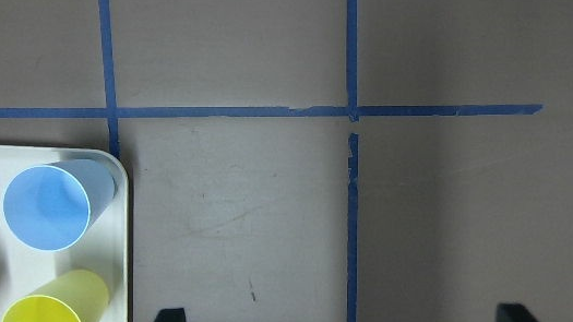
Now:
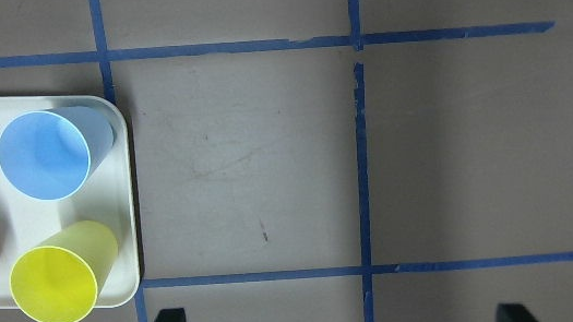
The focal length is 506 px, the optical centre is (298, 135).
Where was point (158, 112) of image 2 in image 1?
[159, 169]
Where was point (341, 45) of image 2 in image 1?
[337, 115]
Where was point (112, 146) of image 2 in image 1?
[113, 200]
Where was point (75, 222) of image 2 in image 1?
[70, 270]
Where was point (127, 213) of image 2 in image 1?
[120, 265]
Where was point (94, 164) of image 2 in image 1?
[93, 216]
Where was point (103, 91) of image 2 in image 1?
[108, 145]
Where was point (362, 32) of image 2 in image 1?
[359, 104]
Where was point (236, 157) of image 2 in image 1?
[230, 216]
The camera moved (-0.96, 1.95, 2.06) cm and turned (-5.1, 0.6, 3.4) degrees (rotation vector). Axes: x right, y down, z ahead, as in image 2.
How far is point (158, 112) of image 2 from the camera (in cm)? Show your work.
Same point in image 1: (159, 169)
Lens distortion: small
Corrected for the turn = (159, 169) rotated by (5.1, -0.6, -3.4) degrees = (155, 132)
Disparity in y = 132 - 112 = 20 px
Pixels from centre = 132 - 135 = -3 px
Depth = (focal length · move down - pixels from centre · move ahead) / disparity = (506 · 1.95 - (-3) · 2.06) / 20 = (986.7 - (-6.18)) / 20 = 992.88 / 20 = 49.6 cm
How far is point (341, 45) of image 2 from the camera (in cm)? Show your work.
Same point in image 1: (337, 115)
Lens distortion: small
Corrected for the turn = (337, 115) rotated by (5.1, -0.6, -3.4) degrees = (329, 68)
Disparity in y = 68 - 45 = 23 px
Pixels from centre = 68 - 135 = -67 px
Depth = (focal length · move down - pixels from centre · move ahead) / disparity = (506 · 1.95 - (-67) · 2.06) / 23 = (986.7 - (-138.02)) / 23 = 1124.72 / 23 = 48.9 cm
